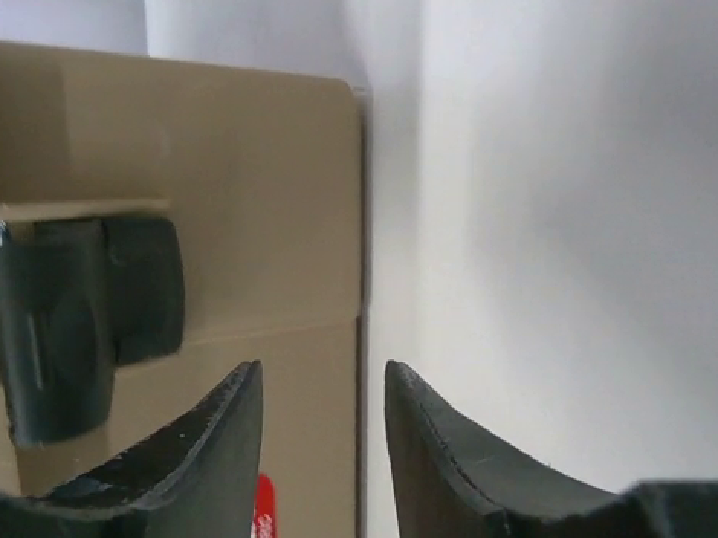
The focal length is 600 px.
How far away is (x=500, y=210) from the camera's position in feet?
0.67

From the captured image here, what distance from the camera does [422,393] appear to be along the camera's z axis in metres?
0.12

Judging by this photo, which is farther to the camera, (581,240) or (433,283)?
(433,283)

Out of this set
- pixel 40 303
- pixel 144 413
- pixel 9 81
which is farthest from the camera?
pixel 144 413

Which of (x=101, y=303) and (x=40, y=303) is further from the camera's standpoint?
(x=101, y=303)

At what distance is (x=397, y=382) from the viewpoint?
12.2 centimetres

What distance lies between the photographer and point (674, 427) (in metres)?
0.15

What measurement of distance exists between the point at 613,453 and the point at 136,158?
18.0 centimetres

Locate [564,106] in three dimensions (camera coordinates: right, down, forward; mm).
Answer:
(59, -47, 179)

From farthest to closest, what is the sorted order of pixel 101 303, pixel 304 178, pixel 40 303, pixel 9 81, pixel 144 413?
pixel 304 178 → pixel 144 413 → pixel 9 81 → pixel 101 303 → pixel 40 303

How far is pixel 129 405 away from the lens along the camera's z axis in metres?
0.22

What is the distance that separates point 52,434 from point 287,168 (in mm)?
139

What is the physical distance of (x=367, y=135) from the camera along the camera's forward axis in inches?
10.72

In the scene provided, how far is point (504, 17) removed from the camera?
19.8 cm

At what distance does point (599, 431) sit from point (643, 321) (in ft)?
0.12

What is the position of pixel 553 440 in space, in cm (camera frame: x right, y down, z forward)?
(6.1, 5.4, 18.8)

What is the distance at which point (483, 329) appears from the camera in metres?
0.21

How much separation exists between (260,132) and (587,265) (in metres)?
0.13

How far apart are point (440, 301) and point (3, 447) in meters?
0.16

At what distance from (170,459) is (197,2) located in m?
0.46

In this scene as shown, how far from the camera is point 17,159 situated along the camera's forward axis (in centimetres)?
18.7

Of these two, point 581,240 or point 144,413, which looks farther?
point 144,413

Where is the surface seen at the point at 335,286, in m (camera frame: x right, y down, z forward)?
(-0.011, 0.008, 0.264)
